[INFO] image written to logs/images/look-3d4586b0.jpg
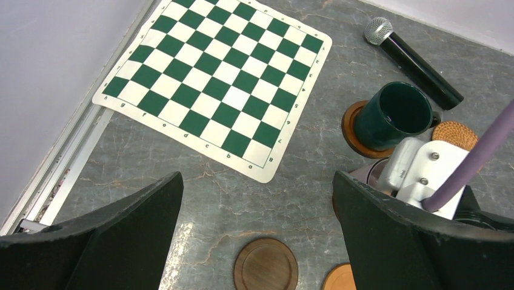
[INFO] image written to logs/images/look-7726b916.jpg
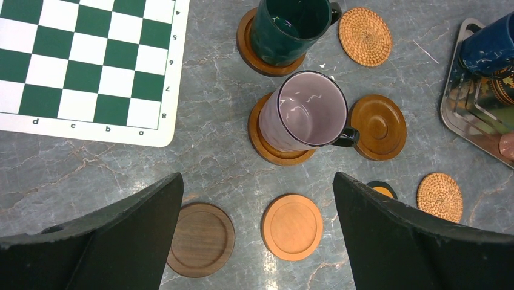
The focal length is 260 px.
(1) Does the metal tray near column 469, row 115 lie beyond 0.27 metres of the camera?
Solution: Yes.
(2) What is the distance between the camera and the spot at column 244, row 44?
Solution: That's 0.372 metres.
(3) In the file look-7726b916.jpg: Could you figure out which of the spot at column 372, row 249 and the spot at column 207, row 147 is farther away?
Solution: The spot at column 207, row 147 is the more distant one.
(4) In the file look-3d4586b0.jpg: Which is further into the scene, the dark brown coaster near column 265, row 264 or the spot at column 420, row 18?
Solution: The spot at column 420, row 18.
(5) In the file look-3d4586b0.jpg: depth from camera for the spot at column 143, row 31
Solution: 0.464 metres or so.
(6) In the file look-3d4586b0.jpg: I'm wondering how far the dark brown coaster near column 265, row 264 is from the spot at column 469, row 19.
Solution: I'd say 0.683 metres.
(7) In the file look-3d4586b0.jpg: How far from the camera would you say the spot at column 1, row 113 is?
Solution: It's 0.306 metres away.
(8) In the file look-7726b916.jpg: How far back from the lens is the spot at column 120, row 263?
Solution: It's 0.082 metres away.
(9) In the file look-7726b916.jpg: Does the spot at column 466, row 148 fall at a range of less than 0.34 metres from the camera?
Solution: No.
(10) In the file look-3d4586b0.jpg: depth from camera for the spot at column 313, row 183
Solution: Its depth is about 0.416 metres.
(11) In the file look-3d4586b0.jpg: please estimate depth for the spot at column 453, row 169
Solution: It's 0.167 metres away.
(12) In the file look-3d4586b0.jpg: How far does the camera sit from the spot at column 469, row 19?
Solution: Around 0.585 metres.
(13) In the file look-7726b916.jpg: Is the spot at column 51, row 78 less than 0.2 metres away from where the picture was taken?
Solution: No.
